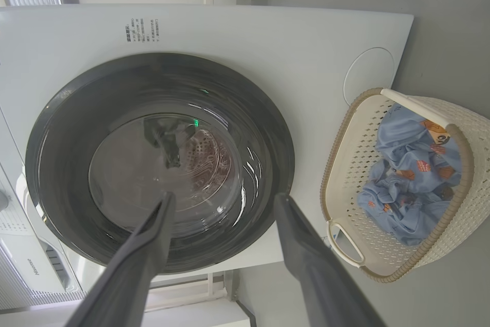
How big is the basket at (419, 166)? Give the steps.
Real span ~ 29.2 cm
Endpoints: (363, 271), (453, 104)
Apparent span = sqrt((453 - 363)**2 + (271 - 104)**2) = 190 px
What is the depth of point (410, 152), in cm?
35.7
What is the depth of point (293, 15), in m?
0.38
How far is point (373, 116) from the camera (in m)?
0.44
